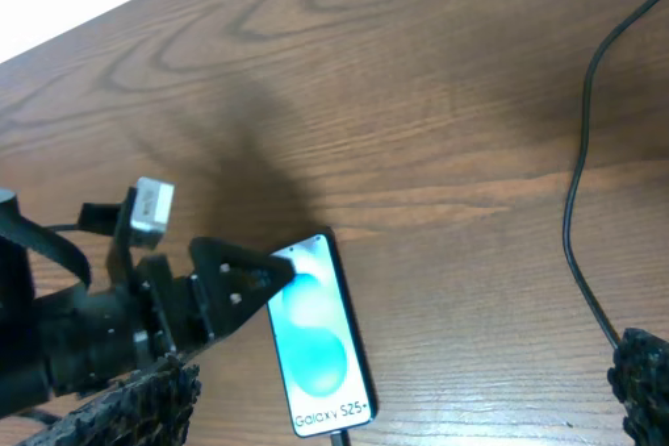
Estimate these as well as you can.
In real life, the phone is about 6 inches long.
Relative to the camera, the phone sits at a depth of 13 inches.
